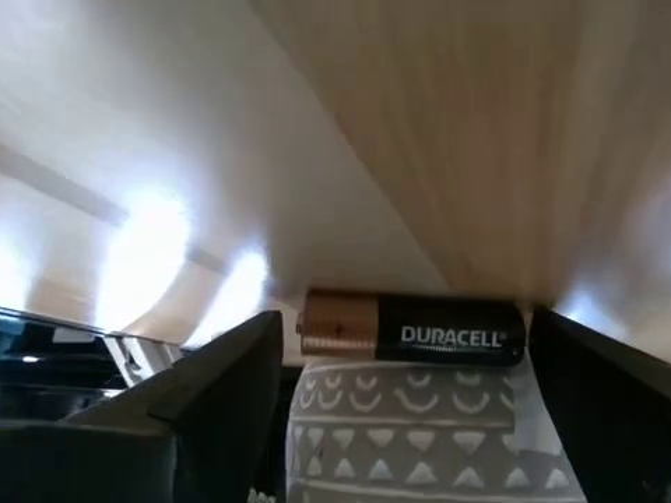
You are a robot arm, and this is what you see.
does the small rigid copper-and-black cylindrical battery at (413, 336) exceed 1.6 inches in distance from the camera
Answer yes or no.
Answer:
yes
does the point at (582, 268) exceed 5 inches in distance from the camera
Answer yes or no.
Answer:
no
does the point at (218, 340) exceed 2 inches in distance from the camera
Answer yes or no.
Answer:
yes
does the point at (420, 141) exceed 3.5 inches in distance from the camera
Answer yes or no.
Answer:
no
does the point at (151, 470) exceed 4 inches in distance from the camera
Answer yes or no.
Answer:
no
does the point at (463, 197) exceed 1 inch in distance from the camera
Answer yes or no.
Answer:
yes
